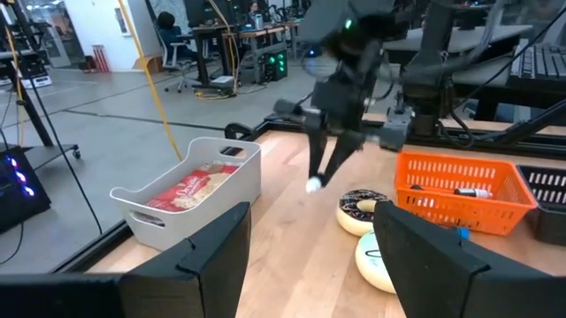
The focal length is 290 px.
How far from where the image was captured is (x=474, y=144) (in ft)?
1.81

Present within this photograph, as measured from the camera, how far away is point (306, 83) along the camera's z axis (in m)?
4.49

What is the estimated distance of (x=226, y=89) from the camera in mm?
4382

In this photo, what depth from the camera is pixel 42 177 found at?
94.92 inches

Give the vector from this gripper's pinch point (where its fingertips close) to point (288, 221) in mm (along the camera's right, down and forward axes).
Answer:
(-5, 68, 308)

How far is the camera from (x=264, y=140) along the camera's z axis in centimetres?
68.0

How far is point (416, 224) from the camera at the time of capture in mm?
84

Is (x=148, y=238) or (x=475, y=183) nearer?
(x=148, y=238)

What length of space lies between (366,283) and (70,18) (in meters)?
7.34

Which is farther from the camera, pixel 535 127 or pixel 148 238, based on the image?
pixel 535 127

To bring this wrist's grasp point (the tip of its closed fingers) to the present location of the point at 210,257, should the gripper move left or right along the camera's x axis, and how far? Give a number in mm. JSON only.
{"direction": "left", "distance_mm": 27}

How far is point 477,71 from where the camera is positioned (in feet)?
2.77

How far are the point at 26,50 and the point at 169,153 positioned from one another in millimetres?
1295

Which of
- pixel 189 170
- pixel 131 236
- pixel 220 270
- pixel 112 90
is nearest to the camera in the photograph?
pixel 220 270

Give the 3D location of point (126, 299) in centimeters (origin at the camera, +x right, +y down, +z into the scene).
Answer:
(-2.1, 1.8, 3.7)

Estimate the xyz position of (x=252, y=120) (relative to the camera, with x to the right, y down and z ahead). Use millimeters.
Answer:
(-371, -466, 3243)

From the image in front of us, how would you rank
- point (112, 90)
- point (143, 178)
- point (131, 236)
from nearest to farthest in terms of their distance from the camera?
point (131, 236)
point (143, 178)
point (112, 90)

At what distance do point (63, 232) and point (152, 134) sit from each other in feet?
5.13

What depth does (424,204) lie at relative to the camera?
36.7cm

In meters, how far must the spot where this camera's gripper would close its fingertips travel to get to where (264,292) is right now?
0.24

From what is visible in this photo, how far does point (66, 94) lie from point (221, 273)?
240.73 inches

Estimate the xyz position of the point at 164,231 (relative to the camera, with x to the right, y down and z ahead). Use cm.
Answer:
(-14.7, 8.5, 34.5)

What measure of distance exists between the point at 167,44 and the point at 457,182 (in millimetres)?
4977

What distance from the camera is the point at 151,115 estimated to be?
371.7cm

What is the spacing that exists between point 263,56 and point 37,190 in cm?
362.2

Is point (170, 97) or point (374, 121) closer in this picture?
point (374, 121)

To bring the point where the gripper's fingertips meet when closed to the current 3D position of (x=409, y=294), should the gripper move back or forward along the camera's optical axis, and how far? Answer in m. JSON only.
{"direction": "back", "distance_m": 0.027}
